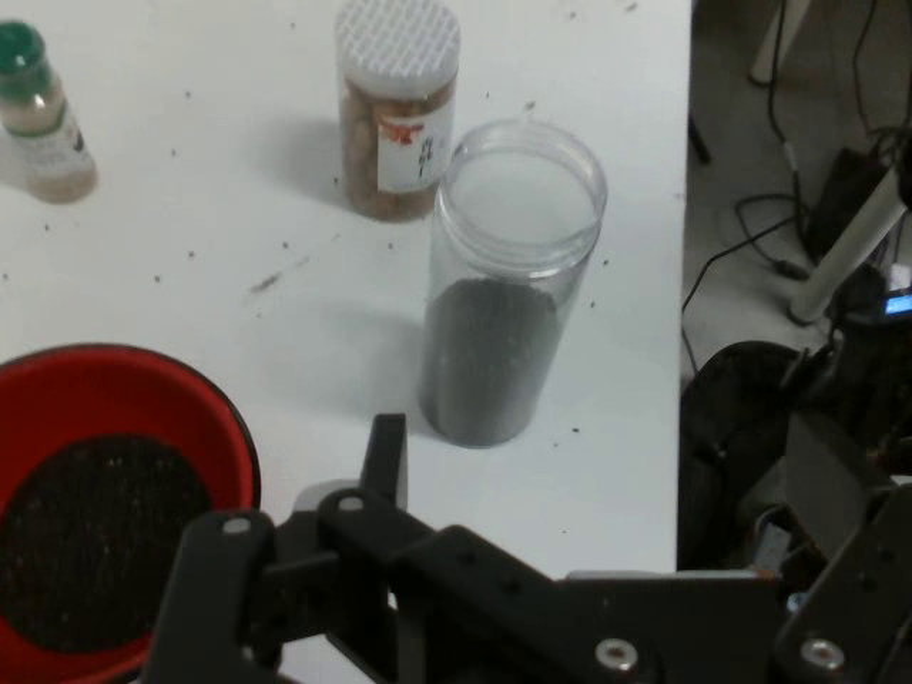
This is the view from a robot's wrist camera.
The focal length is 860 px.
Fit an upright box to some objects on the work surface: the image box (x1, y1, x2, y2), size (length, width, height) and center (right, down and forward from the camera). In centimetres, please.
1. clear plastic jar: [419, 123, 607, 447], [5.8, 5.6, 17.9], [1.7, -1.2, 38.8] cm

